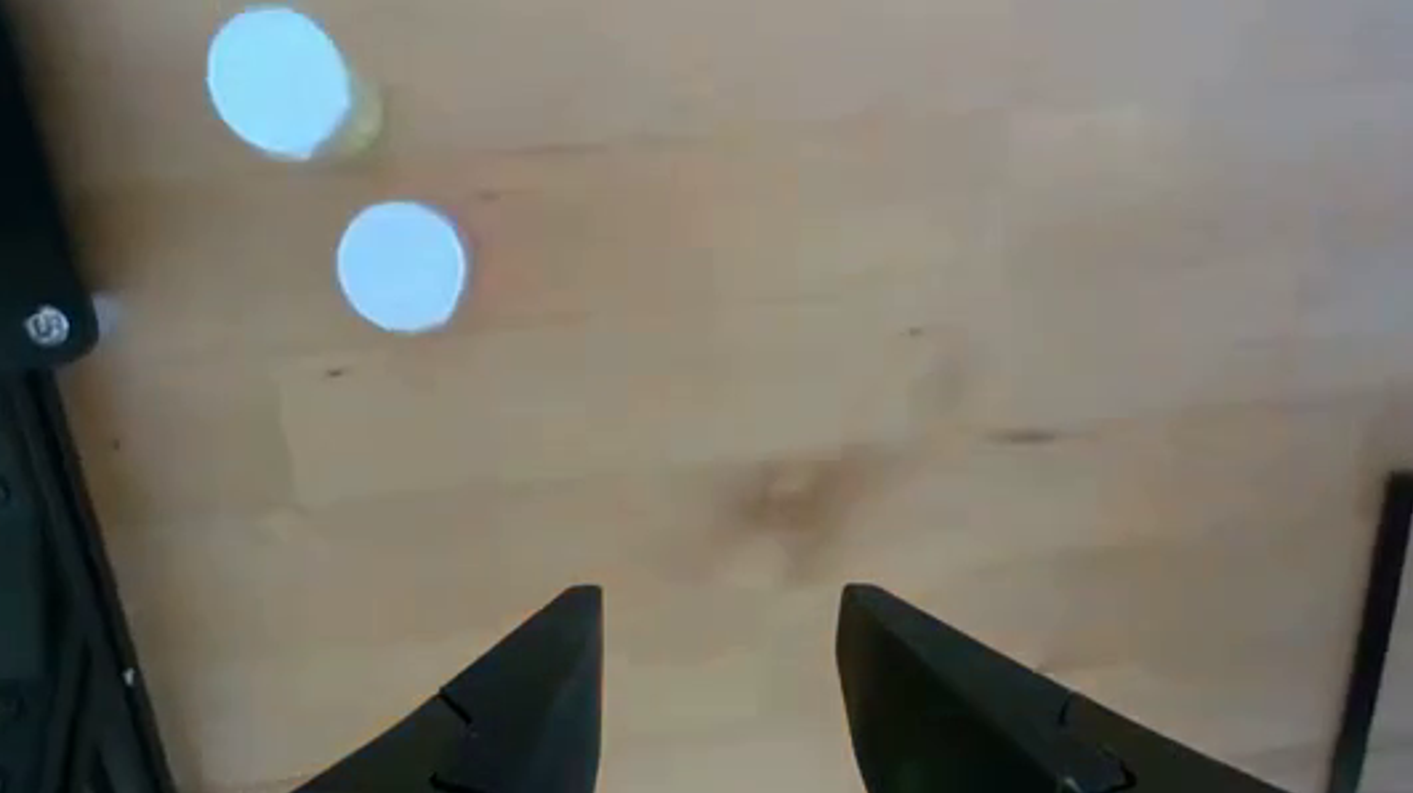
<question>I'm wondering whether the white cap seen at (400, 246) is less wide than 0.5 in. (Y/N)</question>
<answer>N</answer>
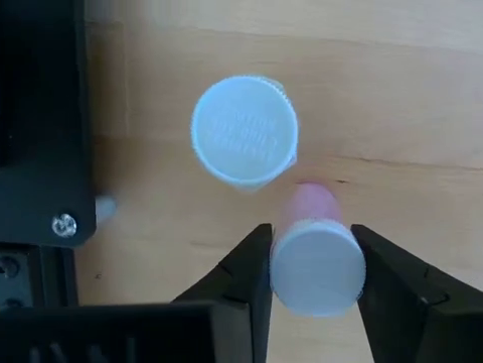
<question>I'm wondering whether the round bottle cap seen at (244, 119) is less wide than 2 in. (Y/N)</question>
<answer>Y</answer>
